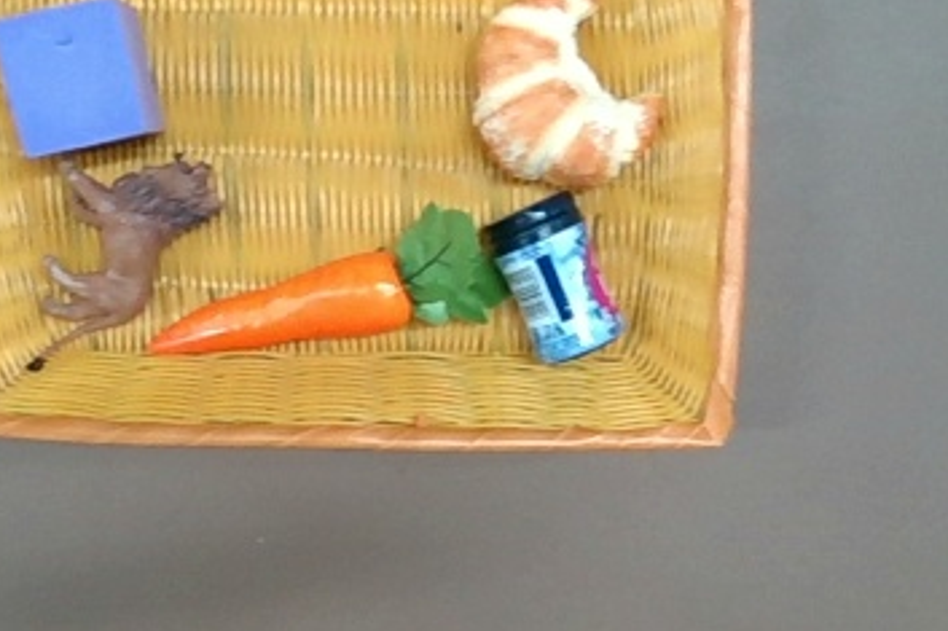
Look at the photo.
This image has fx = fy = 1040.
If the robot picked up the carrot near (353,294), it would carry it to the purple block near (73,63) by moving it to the left in the frame.
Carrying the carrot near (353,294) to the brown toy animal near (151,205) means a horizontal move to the left in the frame.
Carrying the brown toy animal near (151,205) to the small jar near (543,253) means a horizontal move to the right in the frame.
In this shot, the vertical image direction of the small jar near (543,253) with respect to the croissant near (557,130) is down.
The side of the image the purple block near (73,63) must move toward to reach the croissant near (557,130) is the right.
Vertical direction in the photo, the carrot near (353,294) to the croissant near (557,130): up.
